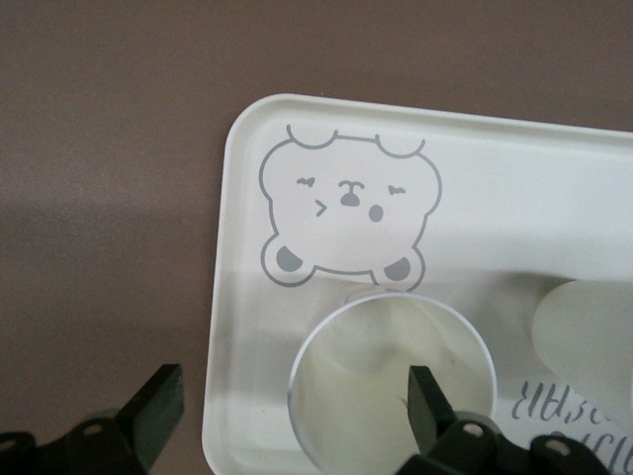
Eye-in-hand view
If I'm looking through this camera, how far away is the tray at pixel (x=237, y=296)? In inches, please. 8.5 in.
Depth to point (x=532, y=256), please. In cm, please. 22.3 cm.
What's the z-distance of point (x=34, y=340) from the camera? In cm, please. 21.7 cm.
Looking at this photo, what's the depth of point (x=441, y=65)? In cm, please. 21.9 cm.
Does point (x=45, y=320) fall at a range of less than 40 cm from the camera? Yes.
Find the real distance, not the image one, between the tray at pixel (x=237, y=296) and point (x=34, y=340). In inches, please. 4.7 in.
